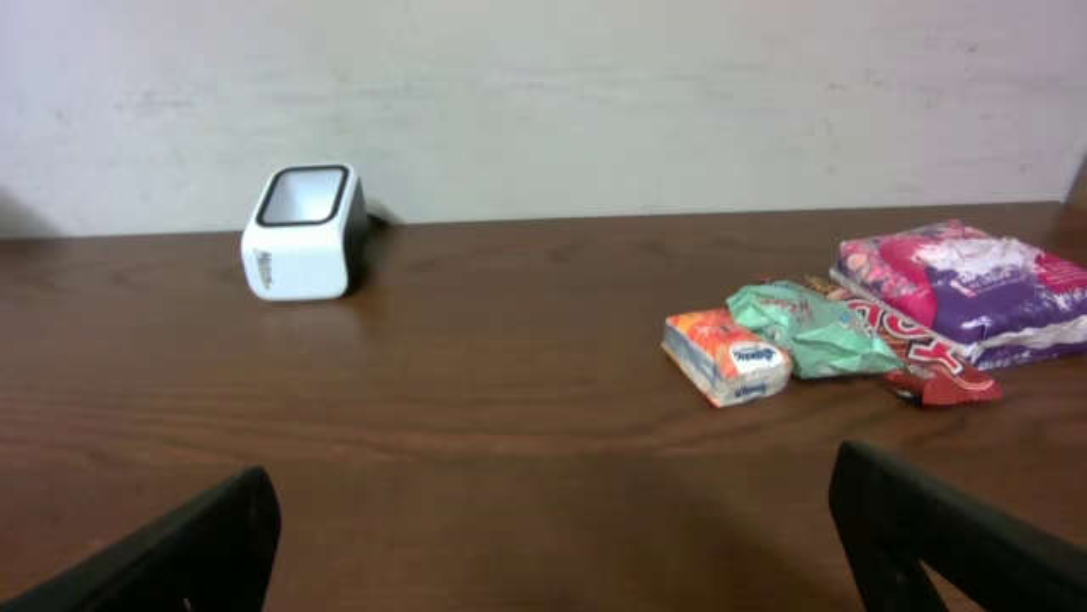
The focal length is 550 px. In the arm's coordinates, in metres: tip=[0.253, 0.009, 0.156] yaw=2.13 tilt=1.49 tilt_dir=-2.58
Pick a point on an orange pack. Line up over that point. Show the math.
Orange pack: at (727, 356)
Where the gripper would land: below the picture
Gap right in the picture ≈ 0.112 m
Gap up in the picture ≈ 0.217 m
Picture right, in the arm's axes = (cos(yaw), sin(yaw)) = (cos(2.13), sin(2.13)) = (-0.531, 0.848)
Picture up, in the arm's axes = (-sin(yaw), cos(yaw)) = (-0.848, -0.531)
Move = gap right · picture right + gap up · picture up = 0.112 · (-0.531, 0.848) + 0.217 · (-0.848, -0.531) = (-0.243, -0.020) m
Target = tip + move = (0.253, 0.009) + (-0.243, -0.020) = (0.010, -0.011) m
Distance to move = √((-0.243)² + (-0.020)²) = 0.244 m
Lined up already (within 0.02 m)? 0.244 ≥ 0.02, so no
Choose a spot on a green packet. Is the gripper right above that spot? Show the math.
Green packet: at (807, 328)
Where the gripper would land: below the picture
Gap right in the picture ≈ 0.166 m
Gap up in the picture ≈ 0.233 m
Picture right, in the arm's axes = (cos(yaw), sin(yaw)) = (cos(2.13), sin(2.13)) = (-0.531, 0.848)
Picture up, in the arm's axes = (-sin(yaw), cos(yaw)) = (-0.848, -0.531)
Move = gap right · picture right + gap up · picture up = 0.166 · (-0.531, 0.848) + 0.233 · (-0.848, -0.531) = (-0.286, 0.017) m
Target = tip + move = (0.253, 0.009) + (-0.286, 0.017) = (-0.033, 0.026) m
Distance to move = √((-0.286)² + 0.017²) = 0.287 m
Lined up (within 0.02 m)? 0.287 ≥ 0.02, so no
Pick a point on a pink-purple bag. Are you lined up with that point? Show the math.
Pink-purple bag: at (960, 277)
Where the gripper would land: below the picture
Gap right in the picture ≈ 0.273 m
Gap up in the picture ≈ 0.257 m
Picture right, in the arm's axes = (cos(yaw), sin(yaw)) = (cos(2.13), sin(2.13)) = (-0.531, 0.848)
Picture up, in the arm's axes = (-sin(yaw), cos(yaw)) = (-0.848, -0.531)
Move = gap right · picture right + gap up · picture up = 0.273 · (-0.531, 0.848) + 0.257 · (-0.848, -0.531) = (-0.363, 0.095) m
Target = tip + move = (0.253, 0.009) + (-0.363, 0.095) = (-0.110, 0.104) m
Distance to move = √((-0.363)² + 0.095²) = 0.375 m
Lined up (within 0.02 m)? 0.375 ≥ 0.02, so no
